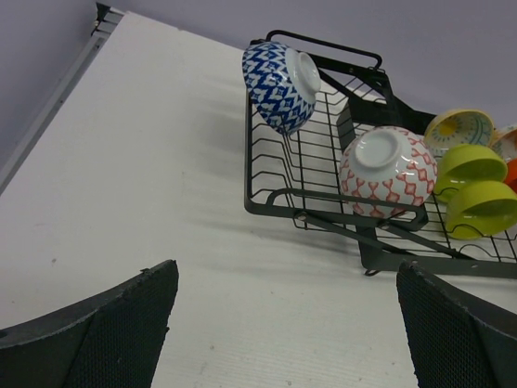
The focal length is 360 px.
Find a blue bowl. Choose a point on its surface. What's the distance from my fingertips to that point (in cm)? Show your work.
Where the fingertips would meet: at (282, 285), depth ≈ 14.8 cm
Blue bowl: at (278, 85), depth ≈ 40.0 cm
Forward = object depth − fingertip depth = 40.0 − 14.8 = 25.2 cm
Right of the fingertips ≈ -1.8 cm
Down from the fingertips ≈ -17.9 cm
Total distance = √(forward² + right² + down²) = √(25.2² + (-1.8)² + (-17.9)²) = 31.0 cm
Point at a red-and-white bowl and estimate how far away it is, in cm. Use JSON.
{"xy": [387, 171], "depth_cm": 38.2}
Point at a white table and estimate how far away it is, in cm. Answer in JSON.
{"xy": [139, 186], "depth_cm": 45.3}
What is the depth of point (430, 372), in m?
0.112
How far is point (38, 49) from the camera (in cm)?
49.1
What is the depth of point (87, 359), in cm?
8.8
